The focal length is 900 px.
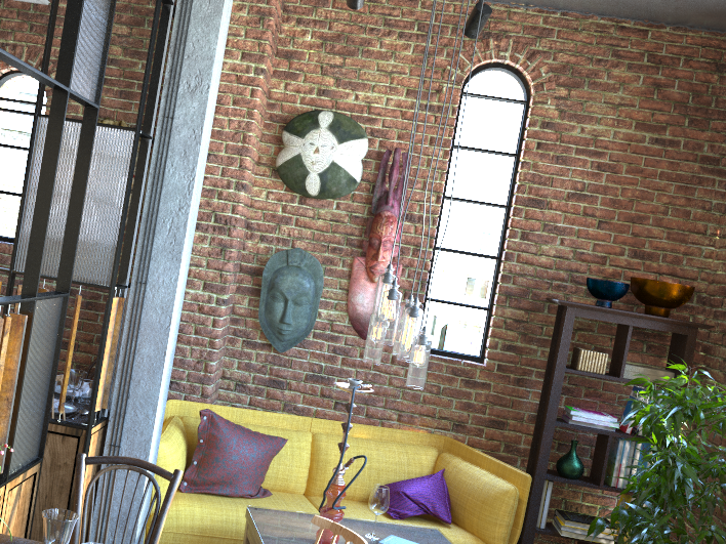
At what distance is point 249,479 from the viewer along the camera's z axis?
15.3 feet

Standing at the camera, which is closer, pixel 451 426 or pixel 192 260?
pixel 192 260

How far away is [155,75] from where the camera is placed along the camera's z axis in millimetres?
3888

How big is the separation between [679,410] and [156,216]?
2455 millimetres

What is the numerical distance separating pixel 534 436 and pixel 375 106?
2.14m

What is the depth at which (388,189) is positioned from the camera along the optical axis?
17.8ft

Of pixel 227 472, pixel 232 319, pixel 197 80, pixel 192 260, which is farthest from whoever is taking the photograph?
pixel 232 319

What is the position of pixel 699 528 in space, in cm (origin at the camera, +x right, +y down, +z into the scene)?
(152, 117, 433)

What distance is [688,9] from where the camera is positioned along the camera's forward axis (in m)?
5.12

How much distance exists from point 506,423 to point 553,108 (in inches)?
73.1

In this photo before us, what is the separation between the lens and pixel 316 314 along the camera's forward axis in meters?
5.37

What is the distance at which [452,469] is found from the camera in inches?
201

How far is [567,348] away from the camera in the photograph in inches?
200

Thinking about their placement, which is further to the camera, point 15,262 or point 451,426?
point 451,426

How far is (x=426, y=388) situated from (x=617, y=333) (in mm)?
1114

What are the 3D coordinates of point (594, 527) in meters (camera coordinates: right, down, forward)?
(1.11, 1.23, 4.53)

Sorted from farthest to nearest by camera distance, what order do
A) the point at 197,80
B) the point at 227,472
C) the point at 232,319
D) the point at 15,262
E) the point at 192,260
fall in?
1. the point at 232,319
2. the point at 192,260
3. the point at 227,472
4. the point at 197,80
5. the point at 15,262

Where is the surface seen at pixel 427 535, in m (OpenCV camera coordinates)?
(0.29, 1.21, 4.23)

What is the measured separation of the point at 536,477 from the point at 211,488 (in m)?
1.79

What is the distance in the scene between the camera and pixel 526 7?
5.40 m

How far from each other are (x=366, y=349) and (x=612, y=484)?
6.45 feet

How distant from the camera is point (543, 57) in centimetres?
541
